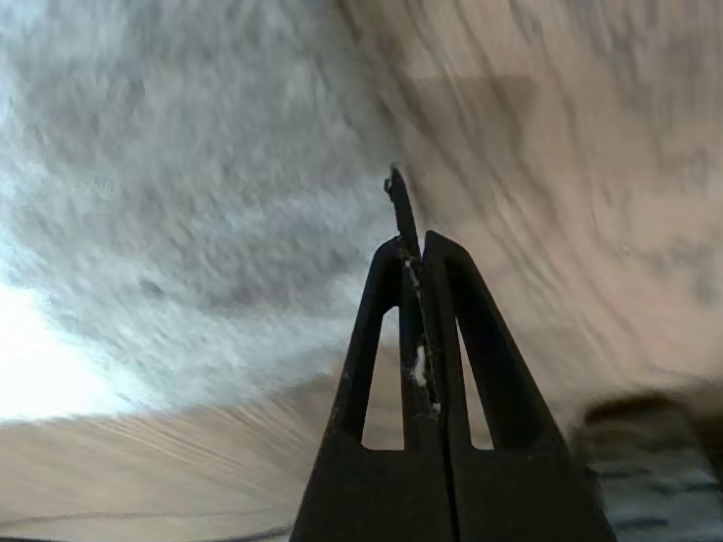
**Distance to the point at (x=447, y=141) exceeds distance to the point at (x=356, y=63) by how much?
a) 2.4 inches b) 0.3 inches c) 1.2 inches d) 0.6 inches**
c) 1.2 inches

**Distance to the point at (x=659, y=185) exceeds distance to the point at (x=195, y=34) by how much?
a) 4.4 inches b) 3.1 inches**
b) 3.1 inches

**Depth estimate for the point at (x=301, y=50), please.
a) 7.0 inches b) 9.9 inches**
a) 7.0 inches

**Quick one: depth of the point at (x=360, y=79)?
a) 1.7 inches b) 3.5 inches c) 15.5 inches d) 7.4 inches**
d) 7.4 inches

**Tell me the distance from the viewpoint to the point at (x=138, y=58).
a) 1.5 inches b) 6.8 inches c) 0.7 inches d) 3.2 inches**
b) 6.8 inches

